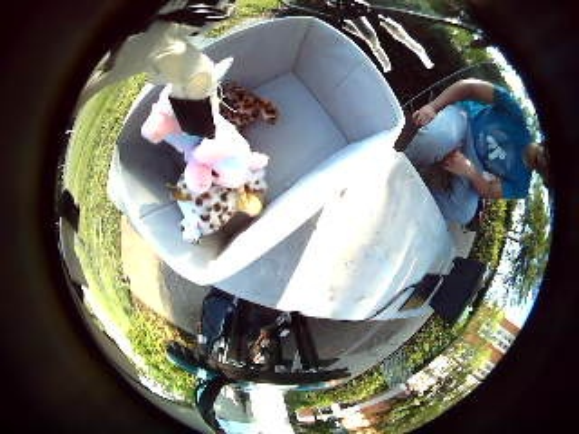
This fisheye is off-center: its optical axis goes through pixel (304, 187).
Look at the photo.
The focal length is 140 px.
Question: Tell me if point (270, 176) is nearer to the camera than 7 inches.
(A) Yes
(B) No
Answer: (B)

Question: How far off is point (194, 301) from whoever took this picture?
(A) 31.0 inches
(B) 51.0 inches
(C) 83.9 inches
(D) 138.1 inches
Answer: (A)

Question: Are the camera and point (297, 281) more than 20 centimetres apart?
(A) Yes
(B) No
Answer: (A)

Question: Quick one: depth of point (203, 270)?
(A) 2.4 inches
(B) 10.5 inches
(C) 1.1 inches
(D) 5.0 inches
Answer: (D)

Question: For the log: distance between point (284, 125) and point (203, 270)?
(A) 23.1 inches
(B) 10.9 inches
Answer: (B)

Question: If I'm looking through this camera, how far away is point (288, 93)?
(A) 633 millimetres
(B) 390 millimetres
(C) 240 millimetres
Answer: (C)

